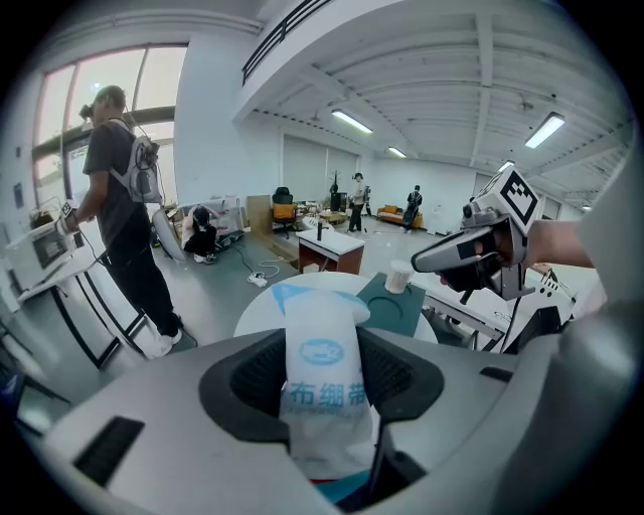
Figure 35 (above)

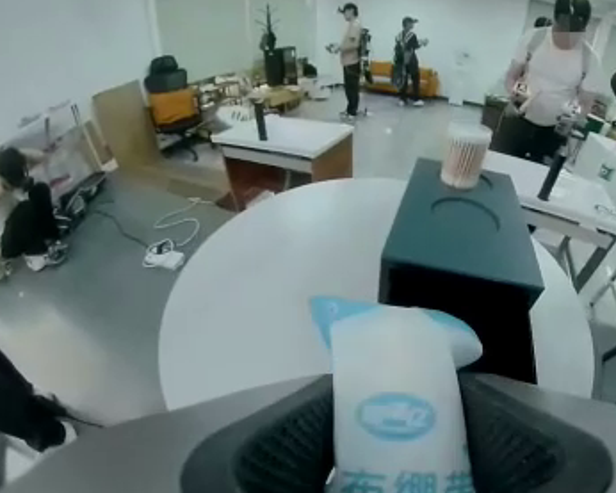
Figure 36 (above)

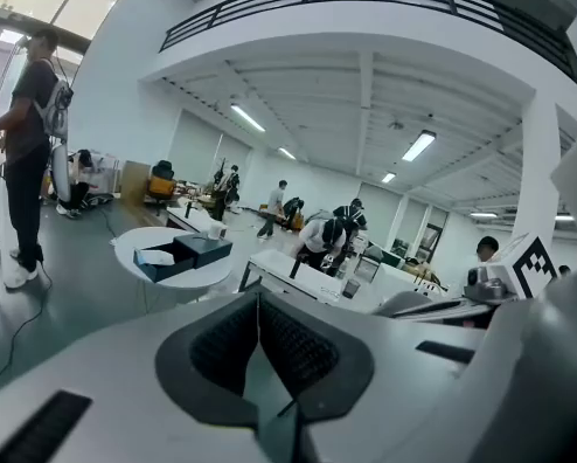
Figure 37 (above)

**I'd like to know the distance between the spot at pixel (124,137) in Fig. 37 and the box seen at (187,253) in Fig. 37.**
Around 3.93 m, point to point.

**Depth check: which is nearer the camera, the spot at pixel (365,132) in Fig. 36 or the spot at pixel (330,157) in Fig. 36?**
Going with the spot at pixel (330,157) in Fig. 36.

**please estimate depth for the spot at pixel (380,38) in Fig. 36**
I'd say 5.06 m.

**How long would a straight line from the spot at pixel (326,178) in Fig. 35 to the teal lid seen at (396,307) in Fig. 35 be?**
I'd say 5.42 m.

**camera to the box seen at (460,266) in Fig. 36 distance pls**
Around 0.21 m.

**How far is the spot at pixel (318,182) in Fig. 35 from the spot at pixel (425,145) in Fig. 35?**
roughly 3.67 m

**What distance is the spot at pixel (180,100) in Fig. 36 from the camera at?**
Estimated at 3.17 m.

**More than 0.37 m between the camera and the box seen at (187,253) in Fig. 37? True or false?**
True

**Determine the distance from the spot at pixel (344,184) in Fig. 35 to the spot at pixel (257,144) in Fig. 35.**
Just about 3.62 m.

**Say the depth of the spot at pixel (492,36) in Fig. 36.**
Close to 3.79 m.

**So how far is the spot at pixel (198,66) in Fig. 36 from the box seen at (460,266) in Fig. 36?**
About 4.75 m, straight-line.

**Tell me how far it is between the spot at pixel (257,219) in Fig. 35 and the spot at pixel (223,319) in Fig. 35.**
Looks like 2.97 m.

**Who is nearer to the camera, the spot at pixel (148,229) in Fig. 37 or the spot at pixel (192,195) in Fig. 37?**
The nearer one is the spot at pixel (148,229) in Fig. 37.

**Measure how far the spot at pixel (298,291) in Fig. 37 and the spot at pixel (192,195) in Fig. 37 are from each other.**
4.64 m or so.

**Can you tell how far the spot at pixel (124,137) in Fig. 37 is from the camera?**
Looks like 2.37 m.

